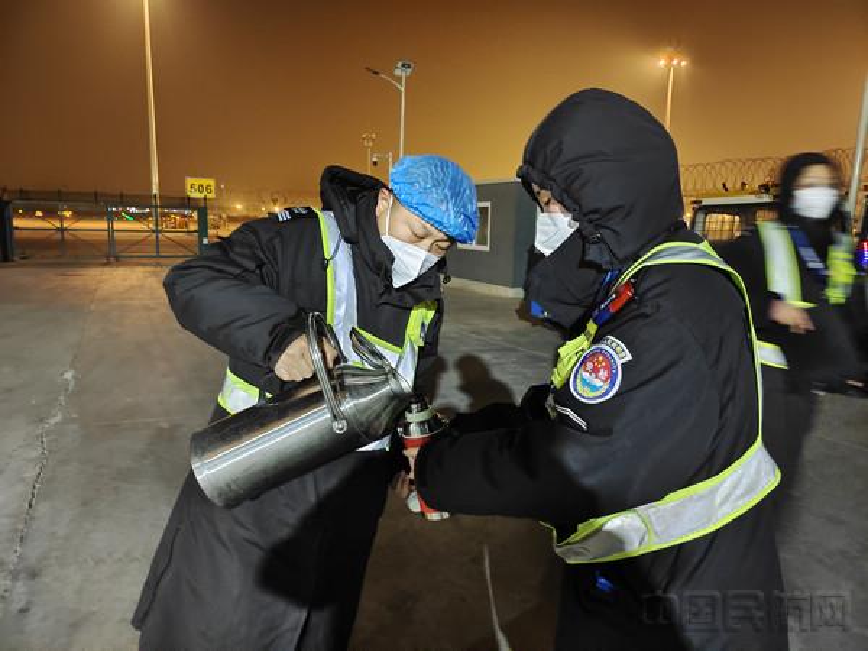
Q1. Looking at the picture, what's the actual width of the reflective safety vest located at (x=689, y=499), in millimetres?
A1. 450

Q2. In terms of distance to the camera, which is greater: the blue hair net located at (x=437, y=194) or the reflective safety vest located at (x=689, y=499)?
A2. blue hair net

Q3. Give me the longest visible dimension of the shoulder patch badge. Give it in millimetres.
A3. 95

Q4. How much distance separates the camera from the shoulder patch badge, in millimetres?
A4. 905

Q5. What's the distance between the reflective safety vest located at (x=689, y=499) and the shoulder patch badge located at (x=599, y=371), in millimetres?
A5. 240

